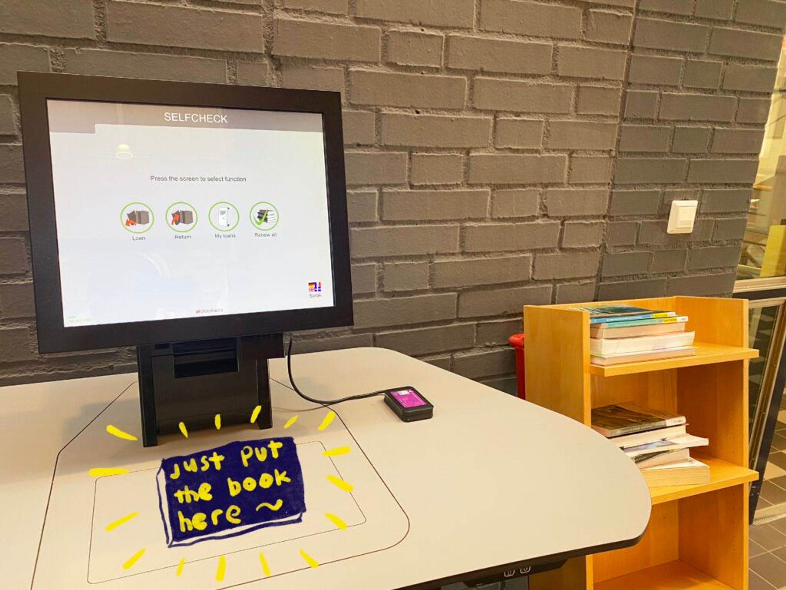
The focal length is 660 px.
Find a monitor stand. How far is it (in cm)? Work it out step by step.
Location: (204, 382)
Edge pixels: (140, 400), (283, 354)
Size in the image = √((283 - 140)² + (400 - 354)²) = 150 px
Real size ≈ 19.4 cm
Distance = focal length · real size / size in the image = 660 · 19.4 / 150 = 85.4 cm
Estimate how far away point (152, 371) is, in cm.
82.6
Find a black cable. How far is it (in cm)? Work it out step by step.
Location: (314, 399)
Edge pixels: (287, 369), (380, 395)
Size in the image = √((380 - 287)² + (395 - 369)²) = 97 px
Real size ≈ 14.3 cm
Distance = focal length · real size / size in the image = 660 · 14.3 / 97 = 97.3 cm
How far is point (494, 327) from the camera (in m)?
1.38
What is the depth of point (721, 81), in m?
1.46
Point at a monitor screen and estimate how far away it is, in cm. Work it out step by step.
Location: (188, 212)
Edge pixels: (56, 202), (329, 223)
Size in the image = √((329 - 56)² + (223 - 202)²) = 274 px
Real size ≈ 33.7 cm
Distance = focal length · real size / size in the image = 660 · 33.7 / 274 = 81.2 cm
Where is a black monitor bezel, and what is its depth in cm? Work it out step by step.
Location: (174, 98)
Edge pixels: (28, 189), (348, 232)
Size in the image = √((348 - 28)² + (232 - 189)²) = 323 px
Real size ≈ 38.4 cm
Distance = focal length · real size / size in the image = 660 · 38.4 / 323 = 78.5 cm
